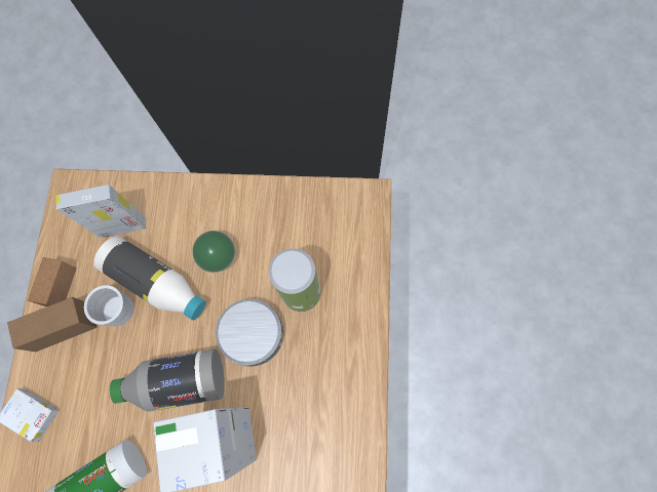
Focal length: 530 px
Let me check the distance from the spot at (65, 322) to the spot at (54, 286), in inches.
2.4
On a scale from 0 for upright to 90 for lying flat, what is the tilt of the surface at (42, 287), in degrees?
90
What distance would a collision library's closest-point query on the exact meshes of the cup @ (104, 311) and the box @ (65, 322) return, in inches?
0.3
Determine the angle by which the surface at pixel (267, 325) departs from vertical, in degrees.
90
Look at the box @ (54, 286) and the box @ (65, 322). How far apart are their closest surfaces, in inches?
0.3
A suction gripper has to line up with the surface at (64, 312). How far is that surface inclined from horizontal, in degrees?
0
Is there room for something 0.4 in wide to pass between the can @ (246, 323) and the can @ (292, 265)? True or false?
True
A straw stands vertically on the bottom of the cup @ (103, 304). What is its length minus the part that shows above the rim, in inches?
1.7
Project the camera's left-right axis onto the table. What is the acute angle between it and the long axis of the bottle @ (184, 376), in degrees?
9
